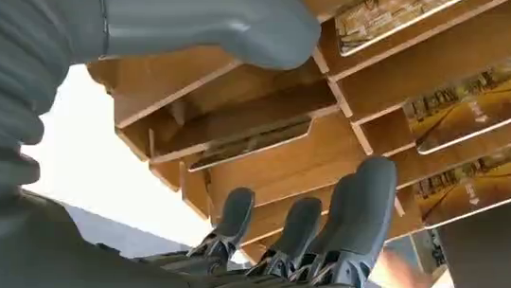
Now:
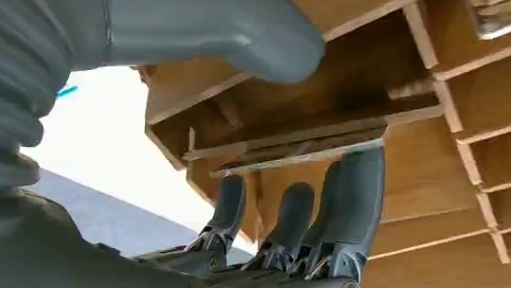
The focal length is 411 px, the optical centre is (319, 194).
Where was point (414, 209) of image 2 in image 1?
[329, 179]
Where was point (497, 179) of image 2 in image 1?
[383, 149]
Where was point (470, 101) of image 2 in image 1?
[355, 96]
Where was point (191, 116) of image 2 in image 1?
[149, 120]
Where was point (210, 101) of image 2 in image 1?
[162, 109]
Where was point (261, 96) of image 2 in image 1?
[204, 102]
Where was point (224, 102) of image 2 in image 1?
[173, 109]
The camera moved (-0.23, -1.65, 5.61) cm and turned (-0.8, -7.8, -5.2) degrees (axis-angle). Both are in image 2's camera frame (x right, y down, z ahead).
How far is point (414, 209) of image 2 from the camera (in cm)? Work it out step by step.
In image 1: (329, 179)
Lens distortion: small
Corrected for the turn = (329, 179) rotated by (0.8, 7.8, 5.2) degrees = (387, 177)
Shift in y = 177 - 209 = -32 px
Pixels from centre = 177 - 194 = -17 px
Depth = (focal length * move down - pixels from centre * move ahead) / shift = (411 * (-1.65) - (-17) * 5.61) / (-32) = (-678.15 - (-95.37)) / (-32) = -582.78 / (-32) = 18.2 cm
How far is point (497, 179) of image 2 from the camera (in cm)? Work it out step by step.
In image 1: (383, 149)
Lens distortion: small
Corrected for the turn = (383, 149) rotated by (0.8, 7.8, 5.2) degrees = (446, 150)
Shift in x = 446 - 497 = -51 px
Pixels from centre = 446 - 319 = 127 px
Depth = (focal length * move right - pixels from centre * move ahead) / shift = (411 * (-0.23) - 127 * 5.61) / (-51) = (-94.53 - 712.47) / (-51) = -807 / (-51) = 15.8 cm
